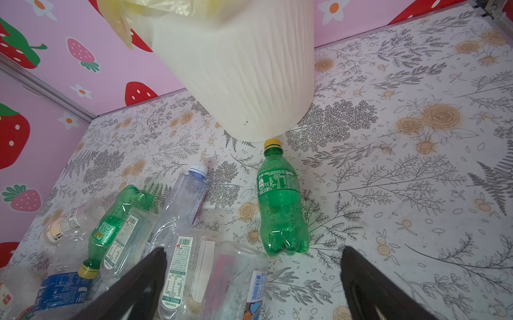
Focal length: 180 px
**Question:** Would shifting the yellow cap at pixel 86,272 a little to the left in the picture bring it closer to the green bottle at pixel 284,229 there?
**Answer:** no

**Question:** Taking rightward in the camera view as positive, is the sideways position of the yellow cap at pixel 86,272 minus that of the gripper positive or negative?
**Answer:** negative

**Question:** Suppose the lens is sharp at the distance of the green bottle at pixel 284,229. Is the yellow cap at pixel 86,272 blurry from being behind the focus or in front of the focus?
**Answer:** behind the focus

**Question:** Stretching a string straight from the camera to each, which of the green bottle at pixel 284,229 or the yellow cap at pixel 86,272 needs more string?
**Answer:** the yellow cap

